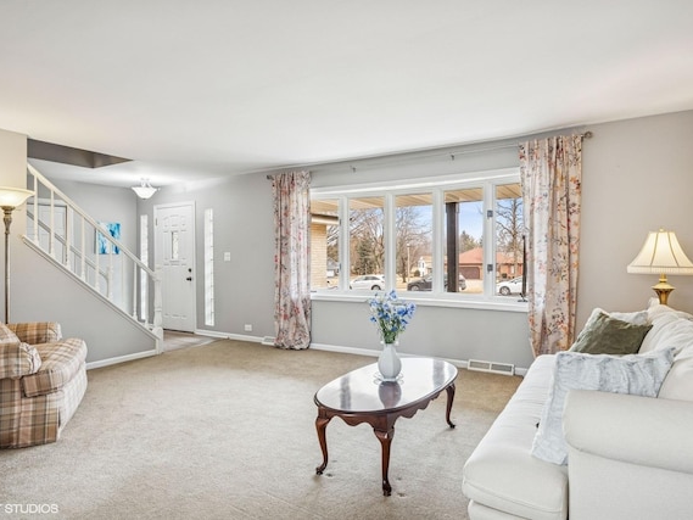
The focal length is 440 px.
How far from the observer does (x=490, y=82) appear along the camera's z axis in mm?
2995

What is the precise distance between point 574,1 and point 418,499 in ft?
8.11

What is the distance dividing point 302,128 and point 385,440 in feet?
9.36

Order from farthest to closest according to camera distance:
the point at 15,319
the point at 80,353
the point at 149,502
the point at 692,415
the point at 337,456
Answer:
the point at 15,319 > the point at 80,353 > the point at 337,456 > the point at 149,502 > the point at 692,415

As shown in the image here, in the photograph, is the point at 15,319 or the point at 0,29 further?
the point at 15,319

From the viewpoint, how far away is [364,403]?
7.53 feet

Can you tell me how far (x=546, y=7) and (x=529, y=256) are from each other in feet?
8.42

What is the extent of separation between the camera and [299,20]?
2.20 meters

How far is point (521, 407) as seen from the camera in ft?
7.02

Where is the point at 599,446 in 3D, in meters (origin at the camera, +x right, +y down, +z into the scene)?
(0.78, 0.57, 1.36)

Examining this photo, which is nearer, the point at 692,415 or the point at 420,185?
the point at 692,415

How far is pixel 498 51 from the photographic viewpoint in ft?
8.38

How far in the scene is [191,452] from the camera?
8.78 ft

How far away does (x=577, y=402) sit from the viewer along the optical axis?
142 cm

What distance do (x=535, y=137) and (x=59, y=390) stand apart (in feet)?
14.5

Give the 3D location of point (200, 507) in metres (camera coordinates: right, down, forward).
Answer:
(-0.69, 1.17, 2.09)

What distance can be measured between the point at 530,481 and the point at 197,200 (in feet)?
20.3

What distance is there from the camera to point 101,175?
20.5ft

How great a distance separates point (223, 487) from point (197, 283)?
4802mm

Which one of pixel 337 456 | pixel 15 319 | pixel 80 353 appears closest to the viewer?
pixel 337 456

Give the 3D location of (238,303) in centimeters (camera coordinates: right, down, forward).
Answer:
(-154, 62, 627)

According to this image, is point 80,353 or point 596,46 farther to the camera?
point 80,353

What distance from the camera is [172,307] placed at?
23.1 ft
